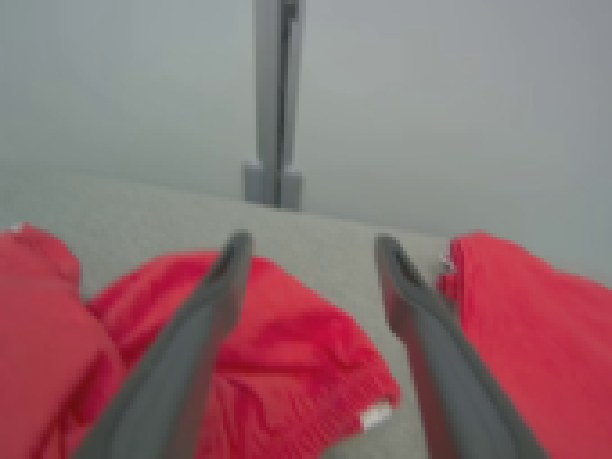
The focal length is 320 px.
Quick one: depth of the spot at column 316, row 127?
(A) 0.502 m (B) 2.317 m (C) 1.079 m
(A)
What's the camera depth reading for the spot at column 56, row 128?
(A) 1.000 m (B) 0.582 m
(B)
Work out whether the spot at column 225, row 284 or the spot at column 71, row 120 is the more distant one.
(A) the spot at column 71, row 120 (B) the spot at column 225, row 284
(A)
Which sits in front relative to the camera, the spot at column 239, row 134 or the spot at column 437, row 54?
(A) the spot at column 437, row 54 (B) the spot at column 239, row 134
(A)
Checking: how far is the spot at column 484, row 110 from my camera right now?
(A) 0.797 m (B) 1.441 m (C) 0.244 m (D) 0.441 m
(D)
